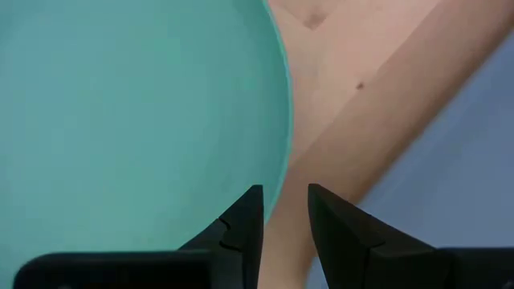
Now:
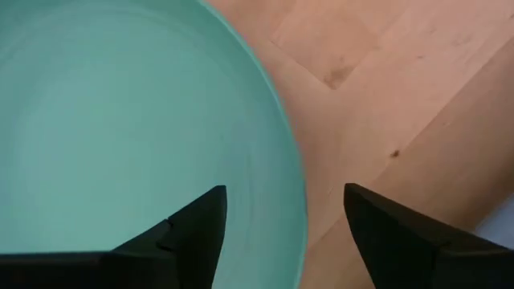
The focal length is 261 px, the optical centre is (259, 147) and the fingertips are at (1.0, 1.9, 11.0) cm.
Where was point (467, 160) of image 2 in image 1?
[412, 91]
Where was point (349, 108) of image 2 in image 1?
[324, 46]
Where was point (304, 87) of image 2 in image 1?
[288, 27]
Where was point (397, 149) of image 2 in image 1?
[361, 81]
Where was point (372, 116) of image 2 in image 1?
[342, 54]
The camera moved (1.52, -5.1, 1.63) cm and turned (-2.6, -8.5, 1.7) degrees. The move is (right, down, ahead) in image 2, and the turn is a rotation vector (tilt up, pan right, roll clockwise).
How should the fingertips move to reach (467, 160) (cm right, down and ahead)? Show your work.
In image 1: (412, 91)
Lens distortion: small
With the camera's turn undone = (412, 91) rotated by (2.6, 8.5, -1.7) degrees = (470, 66)
Shift in y = 66 - 160 = -94 px
Pixels from centre = 66 - 147 = -81 px
Depth = (focal length * move down - pixels from centre * move ahead) / shift = (261 * (-5.1) - (-81) * 1.63) / (-94) = (-1331.1 - (-132.03)) / (-94) = -1199.07 / (-94) = 12.8 cm
Right of the camera: about 10.4 cm
Down from the camera: about 0.7 cm
Offset = (right, down, depth) - fingertips = (10.4, 0.7, 12.8) - (1.0, 1.9, 11.0) = (9.4, -1.2, 1.8) cm
Between the fingers? no
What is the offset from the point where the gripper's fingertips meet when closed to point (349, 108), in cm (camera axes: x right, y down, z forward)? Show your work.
In image 1: (324, 46)
Lens distortion: small
With the camera's turn undone = (324, 46) rotated by (2.6, 8.5, -1.7) degrees = (365, 24)
Shift in y = 24 - 108 = -84 px
Pixels from centre = 24 - 147 = -123 px
Depth = (focal length * move down - pixels from centre * move ahead) / shift = (261 * (-5.1) - (-123) * 1.63) / (-84) = (-1331.1 - (-200.49)) / (-84) = -1130.61 / (-84) = 13.5 cm
Right of the camera = (x - centre x) * depth / focal length = (349 - 259) * 13.5 / 261 = 4.7 cm
Down from the camera = (y - centre y) * depth / focal length = (108 - 147) * 13.5 / 261 = -2.0 cm
Offset = (right, down, depth) - fingertips = (4.7, -2.0, 13.5) - (1.0, 1.9, 11.0) = (3.7, -3.9, 2.5) cm
Between the fingers? no
